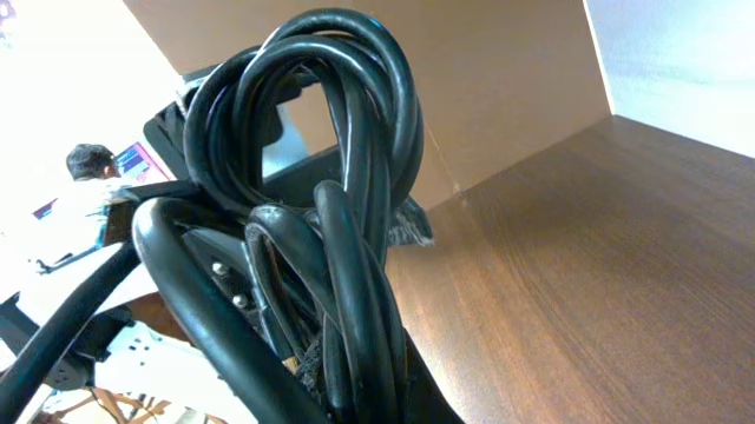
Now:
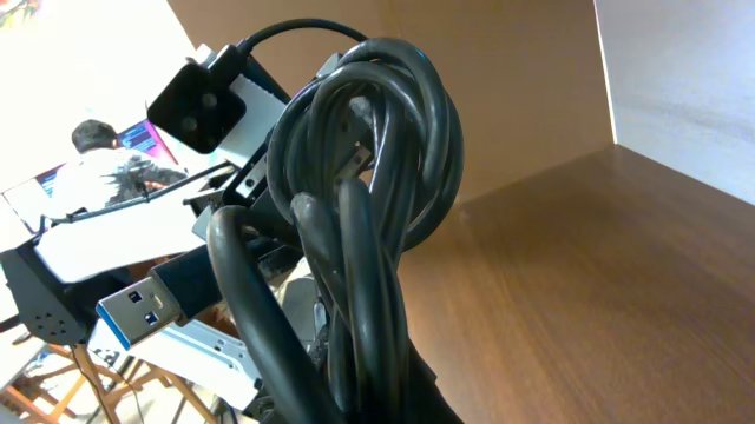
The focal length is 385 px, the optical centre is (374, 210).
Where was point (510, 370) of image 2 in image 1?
[531, 360]
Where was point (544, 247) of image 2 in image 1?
[551, 229]
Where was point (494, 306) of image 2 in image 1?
[507, 295]
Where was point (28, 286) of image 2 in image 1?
[15, 339]
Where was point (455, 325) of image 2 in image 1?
[470, 319]
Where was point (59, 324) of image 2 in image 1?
[60, 373]
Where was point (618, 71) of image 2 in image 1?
[607, 38]
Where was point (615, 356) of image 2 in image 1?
[639, 334]
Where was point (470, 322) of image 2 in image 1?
[484, 314]
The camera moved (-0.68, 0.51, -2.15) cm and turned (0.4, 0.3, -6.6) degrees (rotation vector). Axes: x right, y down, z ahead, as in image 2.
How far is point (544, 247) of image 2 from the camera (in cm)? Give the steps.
In image 1: (551, 229)
Lens distortion: small
With the camera's turn undone = (551, 229) rotated by (-0.4, -0.3, 6.6) degrees = (545, 252)
Parallax in y = 252 - 247 = 5 px, too small to triangulate
Depth by eye ~ 74.2 cm
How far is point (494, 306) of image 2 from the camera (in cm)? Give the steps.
In image 1: (507, 295)
Lens distortion: small
With the camera's turn undone = (507, 295) rotated by (-0.4, -0.3, 6.6) degrees = (494, 312)
Parallax in y = 312 - 306 = 6 px, too small to triangulate
Depth by eye ~ 66.5 cm
